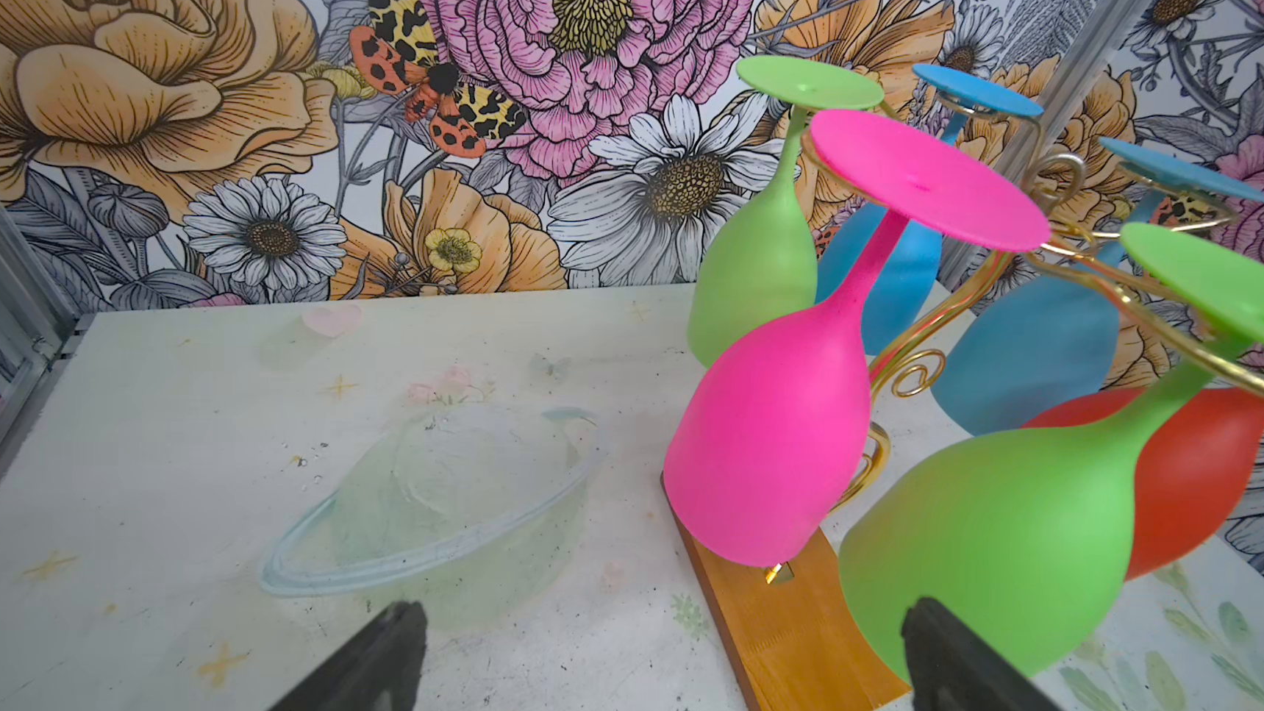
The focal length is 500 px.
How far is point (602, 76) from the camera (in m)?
0.51
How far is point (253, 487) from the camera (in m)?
0.38
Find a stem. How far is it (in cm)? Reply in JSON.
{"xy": [1200, 94], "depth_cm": 61.7}
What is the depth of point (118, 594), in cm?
31.9
